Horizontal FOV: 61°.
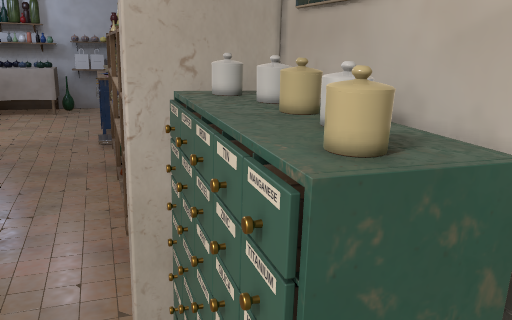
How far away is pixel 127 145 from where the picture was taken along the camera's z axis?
147.7cm

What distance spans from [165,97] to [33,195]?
3207mm

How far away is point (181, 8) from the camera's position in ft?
4.66

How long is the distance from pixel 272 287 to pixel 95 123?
25.394 ft

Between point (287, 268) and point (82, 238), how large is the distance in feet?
9.89

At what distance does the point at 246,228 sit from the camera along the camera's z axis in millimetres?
619

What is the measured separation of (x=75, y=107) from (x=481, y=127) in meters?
9.64

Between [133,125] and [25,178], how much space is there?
3721 mm

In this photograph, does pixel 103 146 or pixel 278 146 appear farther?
pixel 103 146

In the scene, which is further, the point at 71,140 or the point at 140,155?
the point at 71,140

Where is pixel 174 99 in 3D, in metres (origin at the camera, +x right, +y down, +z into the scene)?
(-0.263, -0.195, 1.406)

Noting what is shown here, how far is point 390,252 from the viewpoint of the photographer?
1.918ft

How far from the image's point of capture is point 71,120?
7966 millimetres

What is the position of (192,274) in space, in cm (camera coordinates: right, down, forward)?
(-17.3, 31.2, 118.9)

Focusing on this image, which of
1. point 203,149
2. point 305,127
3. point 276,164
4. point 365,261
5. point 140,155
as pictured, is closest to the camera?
point 365,261

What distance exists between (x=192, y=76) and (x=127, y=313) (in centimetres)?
149.2

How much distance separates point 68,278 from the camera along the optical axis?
2.68m

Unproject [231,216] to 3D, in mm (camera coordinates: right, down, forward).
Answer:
(-44, 102, 791)

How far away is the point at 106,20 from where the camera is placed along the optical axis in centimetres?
913.3

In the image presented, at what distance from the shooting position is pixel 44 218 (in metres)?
3.57

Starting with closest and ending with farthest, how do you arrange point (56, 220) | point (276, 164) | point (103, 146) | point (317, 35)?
point (276, 164) → point (317, 35) → point (56, 220) → point (103, 146)

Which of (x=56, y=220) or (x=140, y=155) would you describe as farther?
(x=56, y=220)

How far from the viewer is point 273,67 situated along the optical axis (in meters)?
1.14
